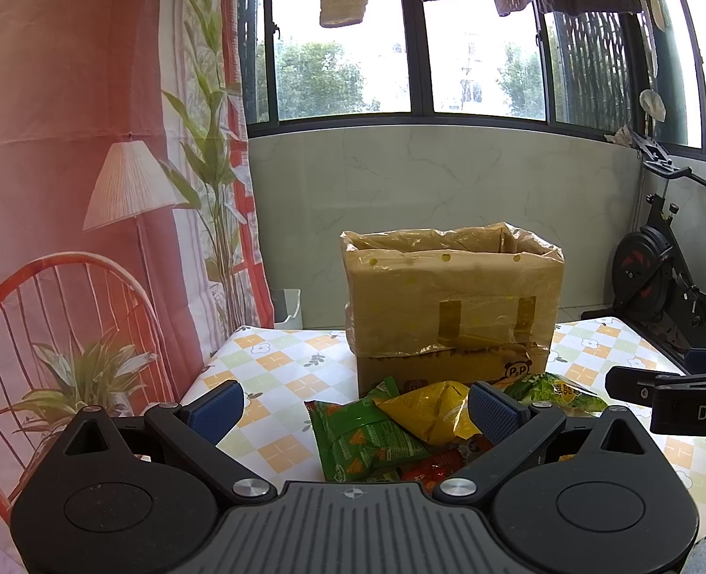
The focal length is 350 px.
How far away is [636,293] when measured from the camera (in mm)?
1406

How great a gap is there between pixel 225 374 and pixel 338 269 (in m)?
1.133

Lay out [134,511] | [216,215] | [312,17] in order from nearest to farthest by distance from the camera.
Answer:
[134,511], [216,215], [312,17]

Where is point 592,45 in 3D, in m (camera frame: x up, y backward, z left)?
(1.540, -1.421, -1.494)

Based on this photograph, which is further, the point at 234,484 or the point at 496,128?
the point at 496,128

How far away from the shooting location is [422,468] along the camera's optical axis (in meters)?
0.362

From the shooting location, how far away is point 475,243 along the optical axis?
0.599 m

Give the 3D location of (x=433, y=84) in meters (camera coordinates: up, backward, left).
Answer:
(1.028, -1.537, -0.403)

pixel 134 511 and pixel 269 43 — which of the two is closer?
pixel 134 511

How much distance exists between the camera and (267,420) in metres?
0.483

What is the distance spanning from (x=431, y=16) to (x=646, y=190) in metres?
1.530

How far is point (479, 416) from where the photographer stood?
0.121m

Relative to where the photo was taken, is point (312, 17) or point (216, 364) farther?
point (312, 17)

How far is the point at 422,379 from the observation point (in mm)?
472

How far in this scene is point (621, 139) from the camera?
1.458 meters

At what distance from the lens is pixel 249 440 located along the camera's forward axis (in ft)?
1.448

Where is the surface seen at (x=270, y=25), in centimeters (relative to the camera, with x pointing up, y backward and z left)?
(132.4, -138.1, 41.2)

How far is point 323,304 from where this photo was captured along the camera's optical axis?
1752 mm

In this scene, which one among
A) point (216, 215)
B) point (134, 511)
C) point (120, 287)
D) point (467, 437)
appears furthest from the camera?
point (216, 215)

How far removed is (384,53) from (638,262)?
1664 mm

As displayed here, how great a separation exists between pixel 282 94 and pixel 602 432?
1.837 m

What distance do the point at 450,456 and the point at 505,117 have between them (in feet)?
5.763

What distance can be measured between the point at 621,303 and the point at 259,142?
2055 millimetres
